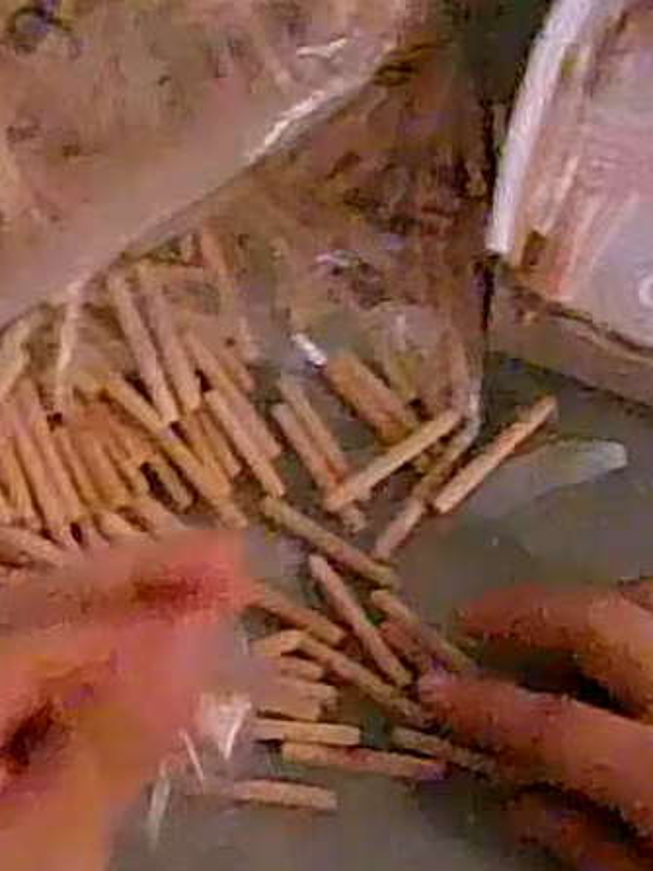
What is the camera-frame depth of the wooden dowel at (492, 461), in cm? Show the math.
Opposite edges: (433, 511), (554, 397)
Actual size parallel to the image plane: about 5.2 cm
Size in the image = sqrt((554 - 433)^2 + (511 - 397)^2) = 166 px
Focal length: about 1230 px
Depth = focal length * actual size / size in the image = 1230 * 5.2 / 166 = 38.5 cm
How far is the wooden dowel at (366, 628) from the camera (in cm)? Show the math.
Opposite edges: (311, 554), (403, 685)
Actual size parallel to the image plane: about 4.9 cm
Size in the image = sqrt((403 - 311)^2 + (685 - 554)^2) = 160 px
Depth = focal length * actual size / size in the image = 1230 * 4.9 / 160 = 37.7 cm
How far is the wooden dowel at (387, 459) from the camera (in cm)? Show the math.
Opposite edges: (326, 508), (460, 412)
Actual size parallel to the image plane: about 5.2 cm
Size in the image = sqrt((460 - 326)^2 + (508 - 412)^2) = 165 px
Depth = focal length * actual size / size in the image = 1230 * 5.2 / 165 = 38.8 cm
